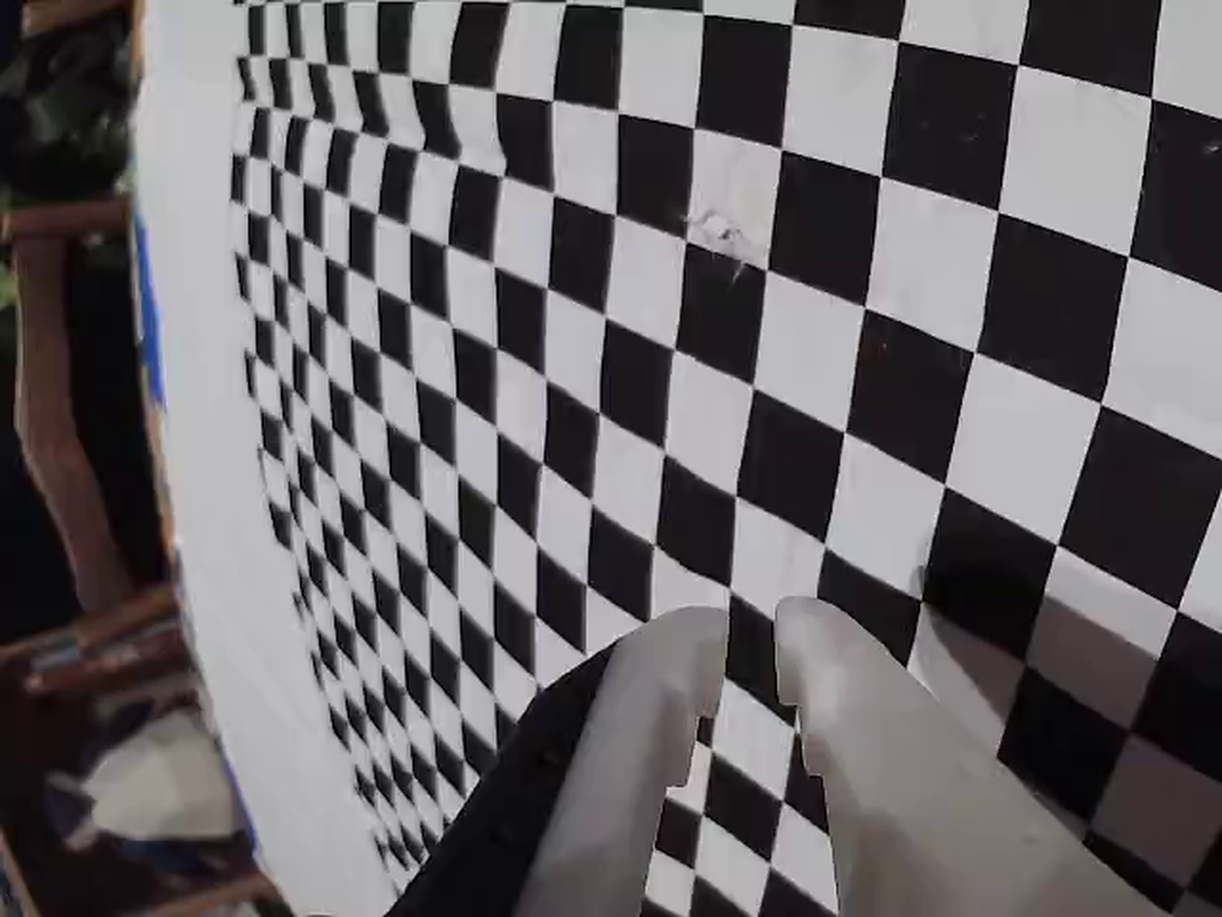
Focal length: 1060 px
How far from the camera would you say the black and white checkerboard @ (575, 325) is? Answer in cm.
20.6 cm
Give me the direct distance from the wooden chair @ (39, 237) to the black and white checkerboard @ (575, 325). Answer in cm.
70.6 cm
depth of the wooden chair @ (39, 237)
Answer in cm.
67.6 cm
